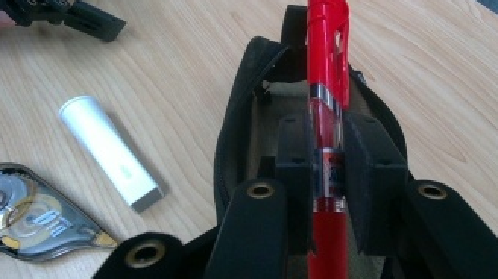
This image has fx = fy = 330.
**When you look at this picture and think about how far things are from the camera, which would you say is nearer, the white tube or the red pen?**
The red pen

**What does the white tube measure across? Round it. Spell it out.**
Two centimetres

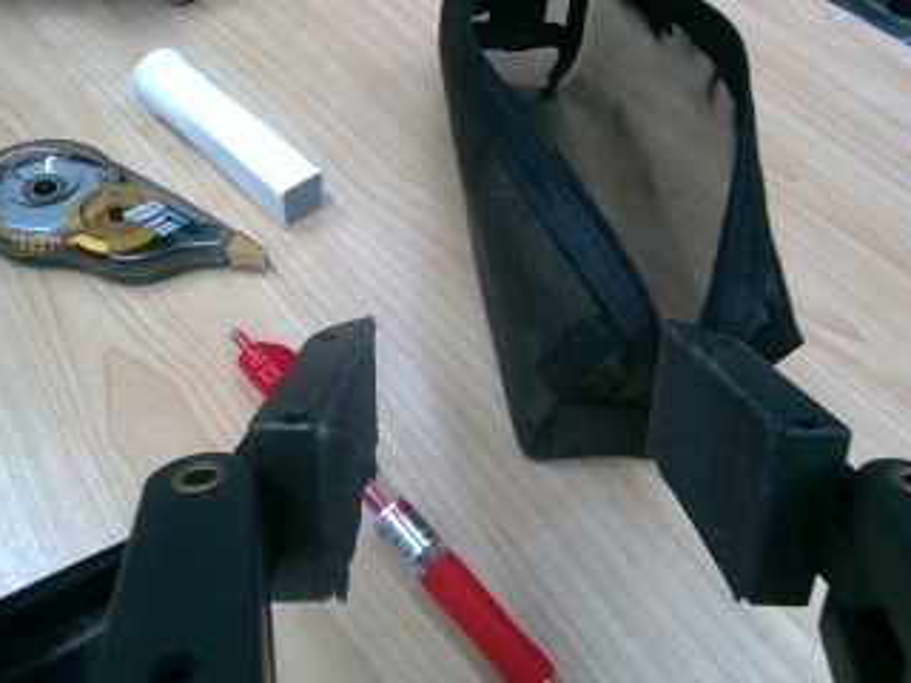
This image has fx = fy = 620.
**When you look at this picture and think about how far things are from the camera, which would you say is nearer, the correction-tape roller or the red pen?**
The red pen

